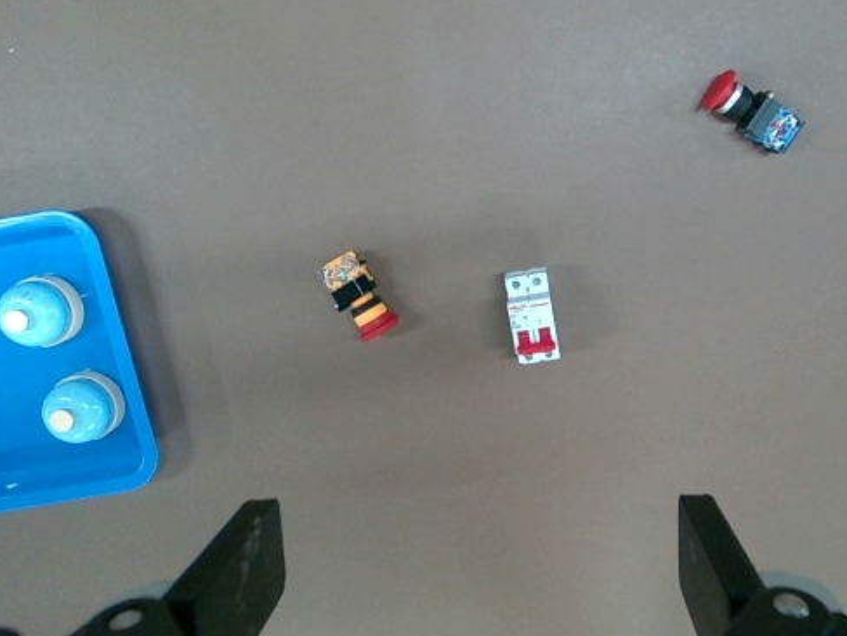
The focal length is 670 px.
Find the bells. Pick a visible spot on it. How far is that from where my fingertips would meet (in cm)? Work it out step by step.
Where the fingertips would meet: pixel (480, 506), depth ~ 16.4 cm
Bells: pixel (39, 311), depth ~ 57.3 cm
Ahead = object depth - fingertip depth = 57.3 - 16.4 = 40.9 cm
Right of the fingertips ~ -40.7 cm
Down from the fingertips ~ -1.7 cm
Distance = sqrt(ahead**2 + right**2 + down**2) = sqrt(40.9**2 + (-40.7)**2 + (-1.7)**2) = 57.7 cm
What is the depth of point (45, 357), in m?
0.62
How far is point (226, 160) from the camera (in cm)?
59.2
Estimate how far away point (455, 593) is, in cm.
66.6
